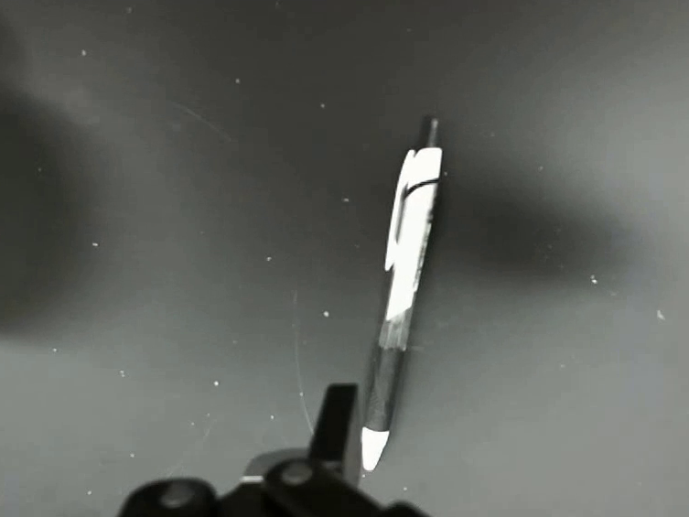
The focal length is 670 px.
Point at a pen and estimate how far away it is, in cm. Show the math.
Position in the image: (416, 188)
Edges: (366, 469), (429, 119)
Apparent size = √((429 - 366)² + (469 - 119)²) = 356 px
Actual size ≈ 14.2 cm
Distance = focal length · actual size / apparent size = 670 · 14.2 / 356 = 26.7 cm
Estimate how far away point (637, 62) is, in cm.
23.5
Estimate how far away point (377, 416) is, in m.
0.270
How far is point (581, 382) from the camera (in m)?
0.269
